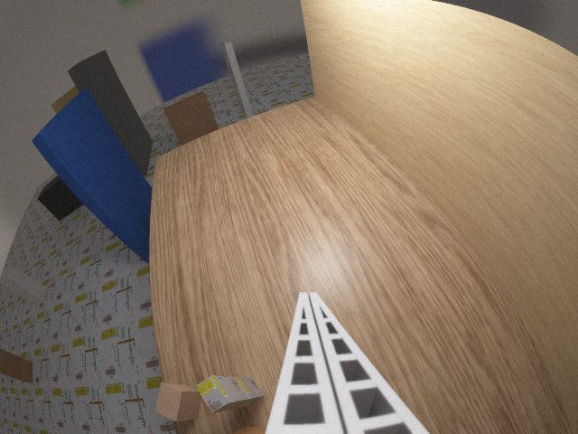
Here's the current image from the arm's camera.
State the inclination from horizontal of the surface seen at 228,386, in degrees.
90°
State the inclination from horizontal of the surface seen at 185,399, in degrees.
89°
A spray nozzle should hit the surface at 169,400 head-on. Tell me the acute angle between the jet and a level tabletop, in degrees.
90°
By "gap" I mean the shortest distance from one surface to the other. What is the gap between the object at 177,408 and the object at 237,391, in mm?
87 millimeters
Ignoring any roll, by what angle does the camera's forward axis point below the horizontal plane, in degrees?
51°
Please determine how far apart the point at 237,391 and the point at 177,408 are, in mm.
152 millimeters
